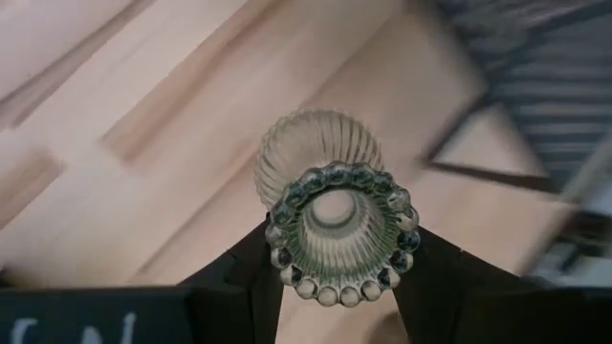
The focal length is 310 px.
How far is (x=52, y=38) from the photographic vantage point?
0.726 ft

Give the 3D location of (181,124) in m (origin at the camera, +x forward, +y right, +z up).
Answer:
(0.254, -0.105, 0.041)

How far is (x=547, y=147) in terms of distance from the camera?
18.9 centimetres

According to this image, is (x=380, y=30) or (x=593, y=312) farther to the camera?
(x=380, y=30)

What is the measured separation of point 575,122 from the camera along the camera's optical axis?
0.631 feet

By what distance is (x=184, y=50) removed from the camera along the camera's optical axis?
0.810 ft

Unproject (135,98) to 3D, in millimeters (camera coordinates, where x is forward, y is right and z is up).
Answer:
(242, -136, 60)

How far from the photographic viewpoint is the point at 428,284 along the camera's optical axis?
73 millimetres

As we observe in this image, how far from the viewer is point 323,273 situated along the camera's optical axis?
0.089 metres

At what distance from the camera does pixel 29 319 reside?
1.39 inches

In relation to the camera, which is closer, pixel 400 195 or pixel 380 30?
pixel 400 195

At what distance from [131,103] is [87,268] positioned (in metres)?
0.139

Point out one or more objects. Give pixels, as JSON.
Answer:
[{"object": "green-tinted glass candle stick holder", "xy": [335, 229]}]

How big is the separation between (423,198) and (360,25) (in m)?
0.187

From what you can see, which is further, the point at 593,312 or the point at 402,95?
the point at 402,95

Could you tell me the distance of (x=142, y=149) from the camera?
0.248 meters

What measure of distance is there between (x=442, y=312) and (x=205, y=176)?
0.233 meters

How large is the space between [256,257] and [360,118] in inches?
9.72
